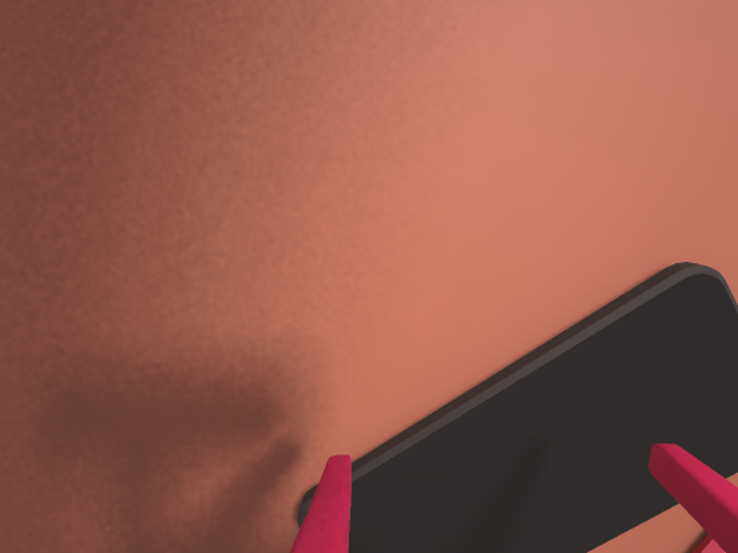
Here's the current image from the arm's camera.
**Is pixel (x=44, y=524) located more distant from the camera compared to pixel (x=282, y=79)?
[A] No
[B] Yes**
[B]

**Given 3 in, is pixel (x=452, y=442) nearer the camera than that?
[A] Yes
[B] No**
[B]

**depth of the phone near (x=562, y=448)
[A] 5.0 in
[B] 3.4 in
[C] 7.2 in**
[A]

**What is the distance between the camera and pixel (x=457, y=191)?
[A] 4.6 in
[B] 2.2 in**
[A]

**Find the distance between pixel (x=639, y=98) and the camera.
[A] 2.0 in
[B] 4.4 in**
[B]

